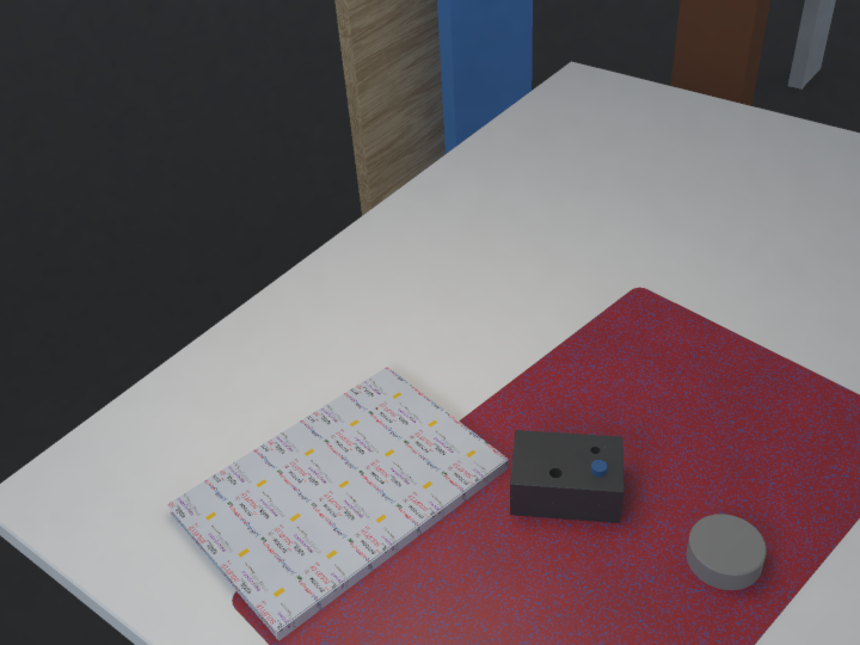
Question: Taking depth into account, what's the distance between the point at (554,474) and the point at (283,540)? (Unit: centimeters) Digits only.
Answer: 22.8

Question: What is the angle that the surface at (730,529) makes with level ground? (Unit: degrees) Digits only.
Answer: 0

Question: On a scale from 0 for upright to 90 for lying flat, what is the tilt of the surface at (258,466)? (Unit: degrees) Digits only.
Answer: 90

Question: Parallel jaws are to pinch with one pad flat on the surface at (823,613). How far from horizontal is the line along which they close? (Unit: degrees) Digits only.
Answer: 90

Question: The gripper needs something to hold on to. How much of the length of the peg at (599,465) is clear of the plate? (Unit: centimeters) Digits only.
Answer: 0.7

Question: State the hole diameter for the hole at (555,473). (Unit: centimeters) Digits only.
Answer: 1.1

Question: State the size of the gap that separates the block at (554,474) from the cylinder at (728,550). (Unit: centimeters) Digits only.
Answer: 5.6

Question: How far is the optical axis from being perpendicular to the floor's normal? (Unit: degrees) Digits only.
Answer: 40

